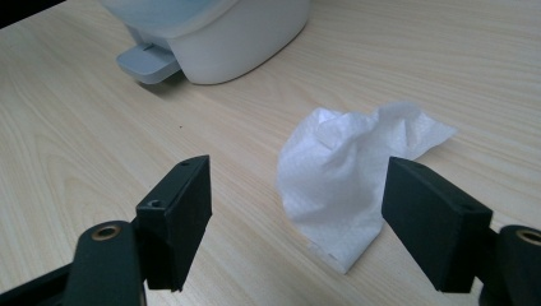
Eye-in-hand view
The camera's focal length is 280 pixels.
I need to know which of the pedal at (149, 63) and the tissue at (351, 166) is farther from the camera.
The pedal
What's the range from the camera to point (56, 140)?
25.4 cm
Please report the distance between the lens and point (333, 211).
14.6 cm
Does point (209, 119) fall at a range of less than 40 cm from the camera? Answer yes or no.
Yes
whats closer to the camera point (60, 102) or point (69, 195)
Point (69, 195)
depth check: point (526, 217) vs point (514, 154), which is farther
Point (514, 154)
